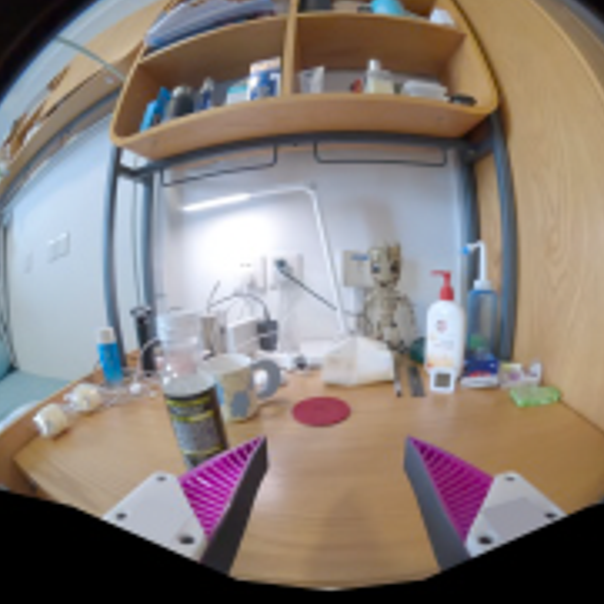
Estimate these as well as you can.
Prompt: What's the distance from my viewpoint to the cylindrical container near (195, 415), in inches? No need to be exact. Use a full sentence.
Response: The camera sees the cylindrical container near (195, 415) at a depth of 9 in.

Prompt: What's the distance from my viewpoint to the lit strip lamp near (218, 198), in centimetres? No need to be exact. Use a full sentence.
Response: The camera sees the lit strip lamp near (218, 198) at a depth of 72 cm.

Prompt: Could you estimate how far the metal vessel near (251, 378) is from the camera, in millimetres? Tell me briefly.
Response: The depth of the metal vessel near (251, 378) is 406 mm.

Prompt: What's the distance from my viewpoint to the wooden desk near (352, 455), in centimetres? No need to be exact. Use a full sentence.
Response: The wooden desk near (352, 455) appears at a camera distance of 30 cm.

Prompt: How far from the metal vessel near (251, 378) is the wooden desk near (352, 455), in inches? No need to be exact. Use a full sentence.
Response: In the real scene, the wooden desk near (352, 455) and the metal vessel near (251, 378) are separated by 7 in, point to point.

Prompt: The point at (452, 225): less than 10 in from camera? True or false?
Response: False

